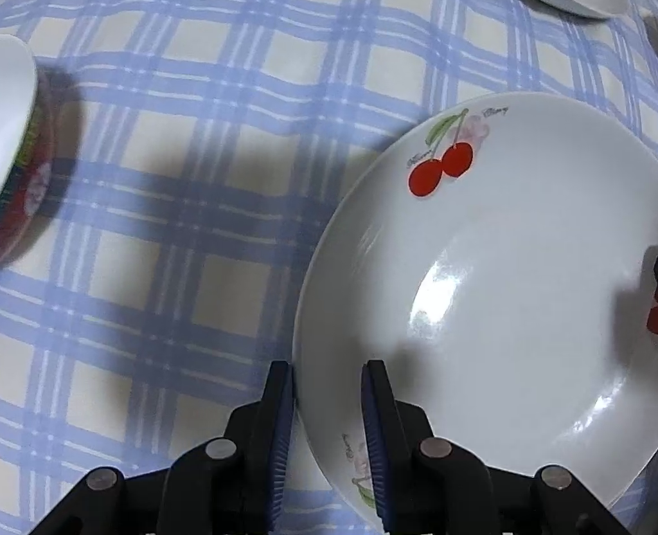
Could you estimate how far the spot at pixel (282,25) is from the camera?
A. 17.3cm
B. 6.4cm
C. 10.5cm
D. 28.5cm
A.
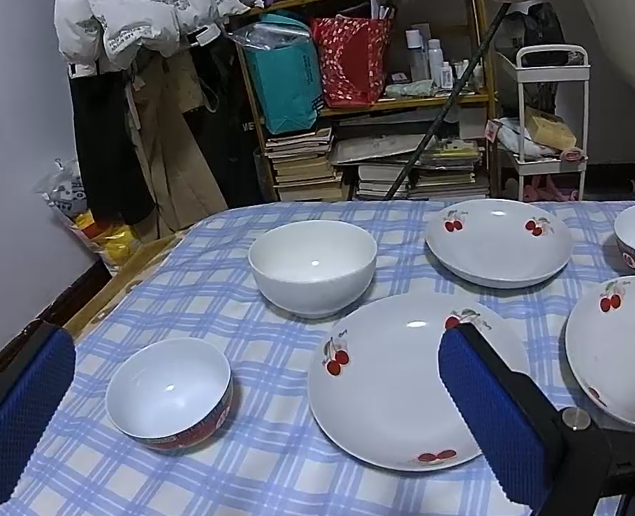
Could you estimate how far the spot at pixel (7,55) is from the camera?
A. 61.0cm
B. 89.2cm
B.
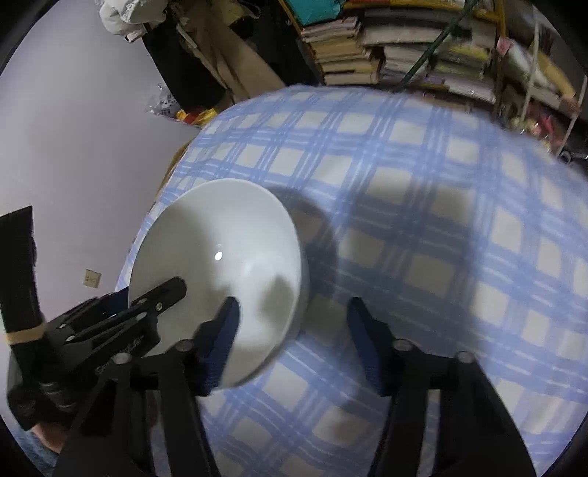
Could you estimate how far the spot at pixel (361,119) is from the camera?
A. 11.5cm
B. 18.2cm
B.
